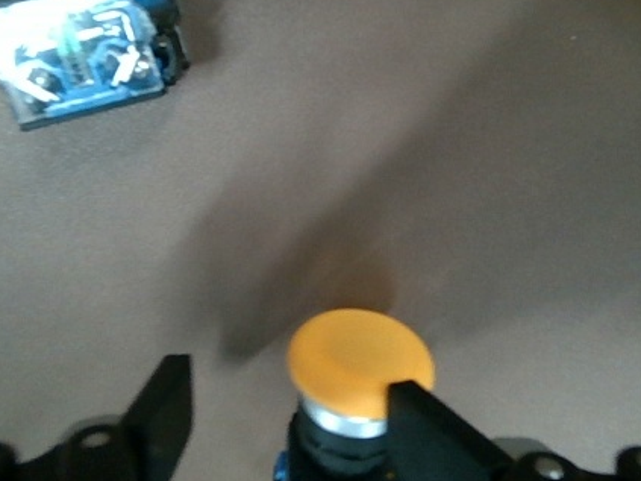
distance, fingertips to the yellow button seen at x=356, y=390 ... 3 centimetres
